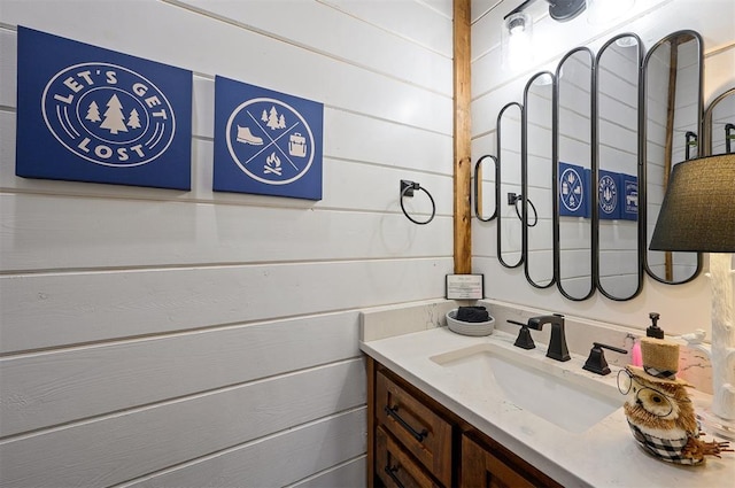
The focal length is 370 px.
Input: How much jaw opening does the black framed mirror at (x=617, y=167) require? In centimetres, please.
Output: I'd put it at 11.4 centimetres.
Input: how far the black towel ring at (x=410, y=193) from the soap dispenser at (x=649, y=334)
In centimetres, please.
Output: I'd say 73.7 centimetres.
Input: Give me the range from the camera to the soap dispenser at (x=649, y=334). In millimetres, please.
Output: Close to 727 millimetres.
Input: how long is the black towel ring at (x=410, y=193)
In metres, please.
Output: Roughly 0.164 metres.
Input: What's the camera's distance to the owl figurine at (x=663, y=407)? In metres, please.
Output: 0.621 metres or so.
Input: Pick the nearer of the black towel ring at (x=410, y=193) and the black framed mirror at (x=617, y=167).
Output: The black framed mirror is nearer the lens.
